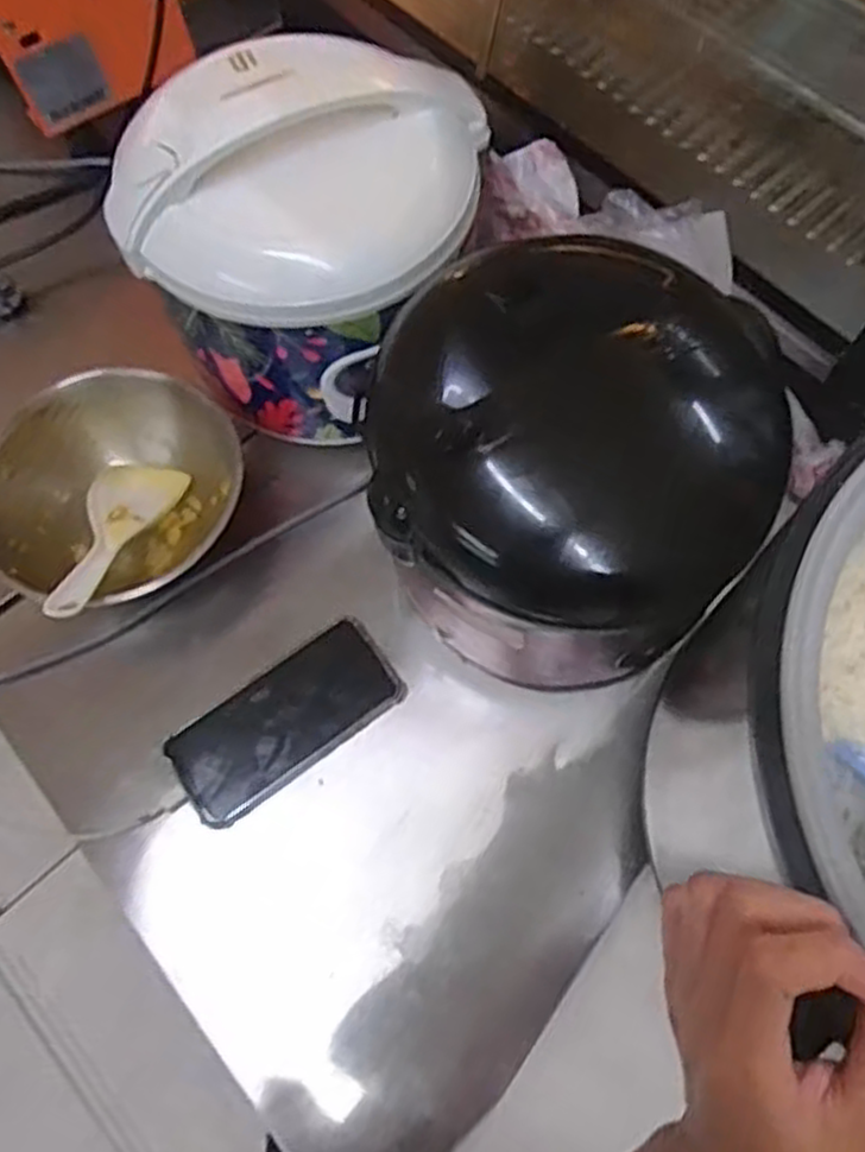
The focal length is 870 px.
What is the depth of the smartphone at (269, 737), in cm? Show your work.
Edge pixels: (185, 793), (381, 654)
Real size across the line of sight ≈ 18.1 cm
Apparent size = √((381 - 185)² + (793 - 654)²) = 240 px
Depth = focal length · real size / apparent size = 870 · 18.1 / 240 = 65.6 cm
